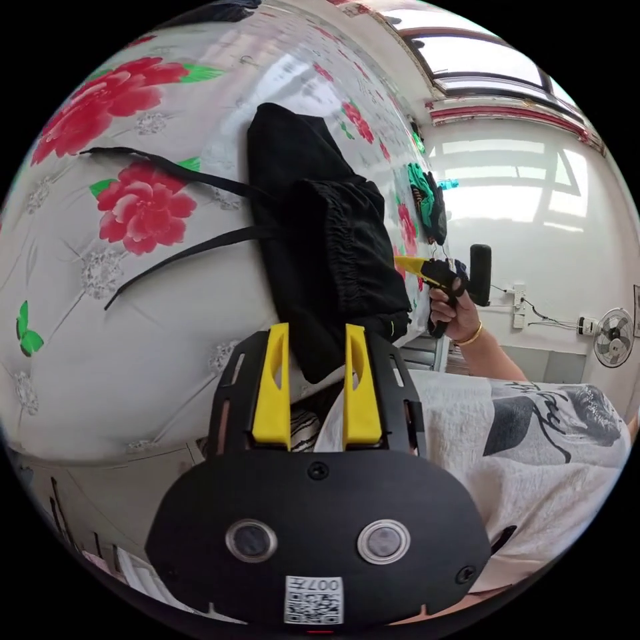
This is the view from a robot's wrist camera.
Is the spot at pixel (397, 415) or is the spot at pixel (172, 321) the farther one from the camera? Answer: the spot at pixel (172, 321)
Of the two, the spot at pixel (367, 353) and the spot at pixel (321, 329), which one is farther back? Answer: the spot at pixel (321, 329)
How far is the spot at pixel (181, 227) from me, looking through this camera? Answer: about 0.092 m
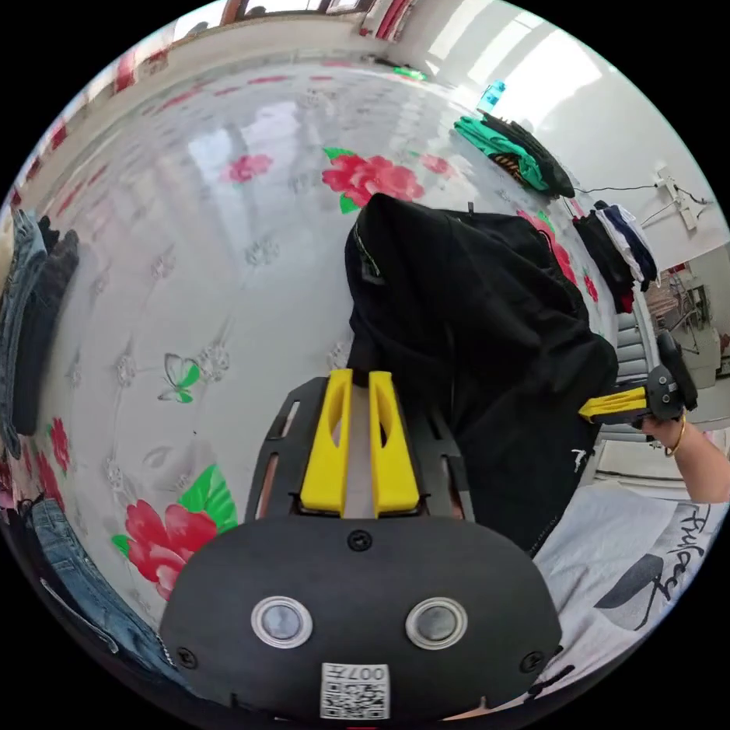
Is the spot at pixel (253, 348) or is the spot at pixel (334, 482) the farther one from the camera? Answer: the spot at pixel (253, 348)
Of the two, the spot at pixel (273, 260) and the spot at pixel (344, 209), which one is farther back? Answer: the spot at pixel (344, 209)
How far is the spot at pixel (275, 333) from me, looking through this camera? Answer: about 0.160 m
